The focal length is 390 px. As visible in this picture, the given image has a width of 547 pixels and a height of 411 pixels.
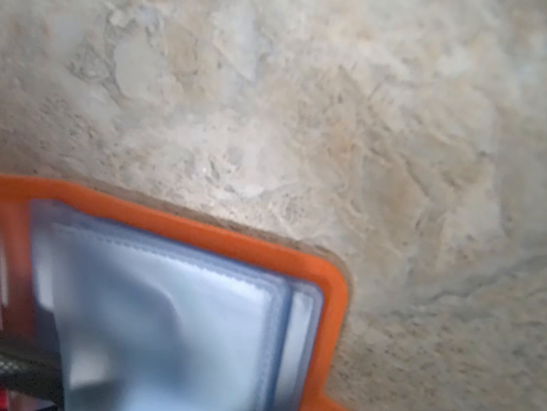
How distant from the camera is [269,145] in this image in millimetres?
79

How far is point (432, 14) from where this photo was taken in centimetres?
6.8

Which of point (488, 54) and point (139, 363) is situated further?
point (139, 363)

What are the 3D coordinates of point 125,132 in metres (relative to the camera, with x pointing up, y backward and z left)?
(0.015, -0.088, 0.034)

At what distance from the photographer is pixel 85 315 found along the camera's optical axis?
0.298 ft

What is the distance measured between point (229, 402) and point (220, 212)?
0.137 feet

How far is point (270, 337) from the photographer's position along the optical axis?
0.084 m

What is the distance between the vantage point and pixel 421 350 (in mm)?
80

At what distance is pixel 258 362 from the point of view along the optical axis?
85 millimetres

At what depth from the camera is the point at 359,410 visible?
0.281 feet

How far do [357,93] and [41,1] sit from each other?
71 millimetres

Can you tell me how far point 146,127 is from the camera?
0.282 feet

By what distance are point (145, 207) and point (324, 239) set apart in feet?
0.136

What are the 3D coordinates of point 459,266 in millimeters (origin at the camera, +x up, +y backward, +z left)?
(-11, -75, -34)

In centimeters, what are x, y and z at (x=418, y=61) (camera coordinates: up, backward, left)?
(2.2, -7.0, -2.4)

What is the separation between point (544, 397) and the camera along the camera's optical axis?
75mm

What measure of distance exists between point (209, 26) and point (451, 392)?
0.275 feet

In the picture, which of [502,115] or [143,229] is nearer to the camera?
[502,115]

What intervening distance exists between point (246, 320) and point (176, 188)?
32 millimetres

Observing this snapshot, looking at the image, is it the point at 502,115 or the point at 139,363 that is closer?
the point at 502,115

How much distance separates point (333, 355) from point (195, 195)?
45mm
